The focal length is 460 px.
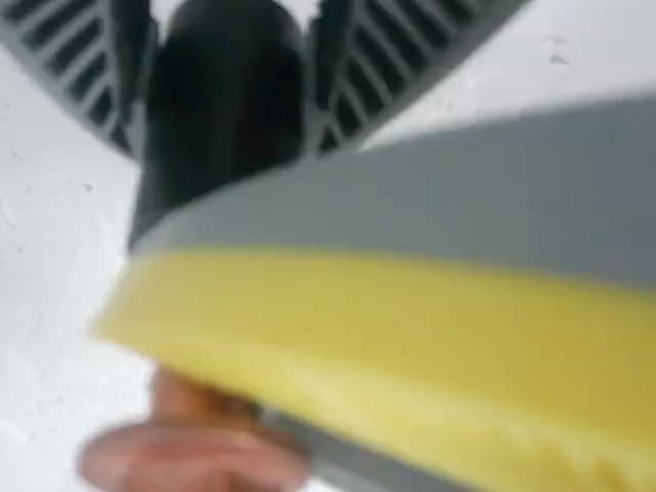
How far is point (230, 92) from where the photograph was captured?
0.082m

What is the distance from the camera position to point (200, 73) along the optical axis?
3.27 inches

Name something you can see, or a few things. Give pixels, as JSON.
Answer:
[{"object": "black sleeve", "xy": [220, 114]}]
